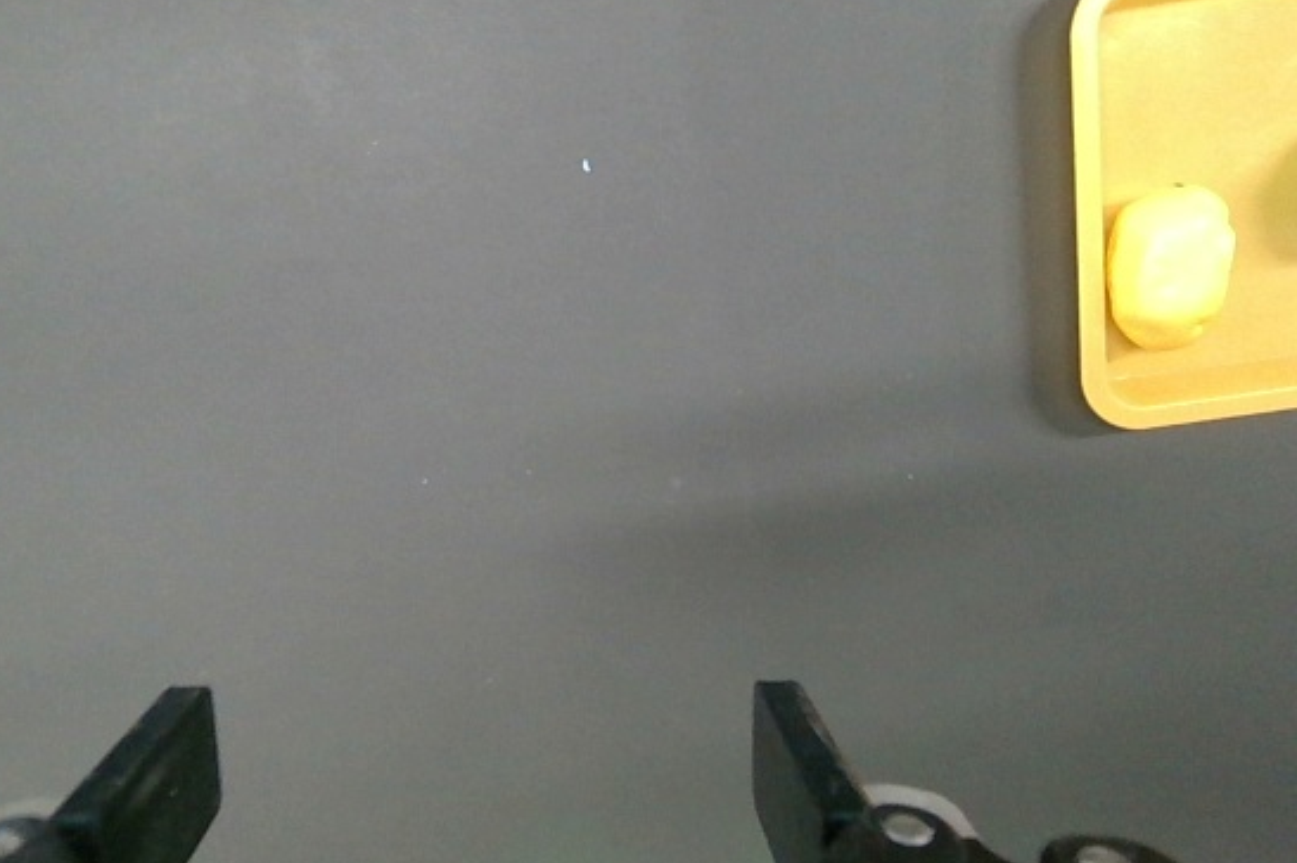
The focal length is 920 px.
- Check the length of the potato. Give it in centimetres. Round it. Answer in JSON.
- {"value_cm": 9}
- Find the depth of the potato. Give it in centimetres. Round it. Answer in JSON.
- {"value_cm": 50}
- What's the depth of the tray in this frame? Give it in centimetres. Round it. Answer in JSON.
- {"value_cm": 52}
